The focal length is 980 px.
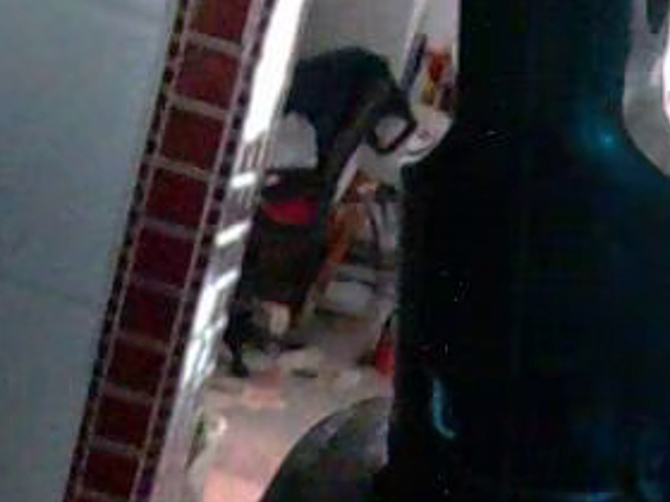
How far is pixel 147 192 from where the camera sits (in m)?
0.75

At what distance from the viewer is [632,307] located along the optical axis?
5.9cm

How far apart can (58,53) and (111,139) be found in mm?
69

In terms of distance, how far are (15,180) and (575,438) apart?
0.76 meters

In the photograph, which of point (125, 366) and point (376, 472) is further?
point (125, 366)

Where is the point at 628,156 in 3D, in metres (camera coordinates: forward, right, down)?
(0.059, 0.018, -0.006)

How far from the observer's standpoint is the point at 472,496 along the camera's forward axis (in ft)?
0.20

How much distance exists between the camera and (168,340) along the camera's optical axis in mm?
772

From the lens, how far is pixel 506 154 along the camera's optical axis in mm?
61

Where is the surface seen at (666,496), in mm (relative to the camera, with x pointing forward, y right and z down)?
(61, 22, 16)

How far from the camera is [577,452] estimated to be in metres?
0.06

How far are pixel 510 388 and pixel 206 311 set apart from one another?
756 mm

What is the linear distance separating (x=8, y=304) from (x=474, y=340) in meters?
0.77

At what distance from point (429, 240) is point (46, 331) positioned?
0.76 metres

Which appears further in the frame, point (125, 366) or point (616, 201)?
point (125, 366)

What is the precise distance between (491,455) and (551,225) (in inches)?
0.60

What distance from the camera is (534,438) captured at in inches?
2.36

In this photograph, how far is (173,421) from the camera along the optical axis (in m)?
0.80

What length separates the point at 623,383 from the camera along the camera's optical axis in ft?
0.19

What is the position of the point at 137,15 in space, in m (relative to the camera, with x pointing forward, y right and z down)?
(0.732, -0.137, -0.164)

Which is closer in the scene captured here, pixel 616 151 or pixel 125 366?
pixel 616 151
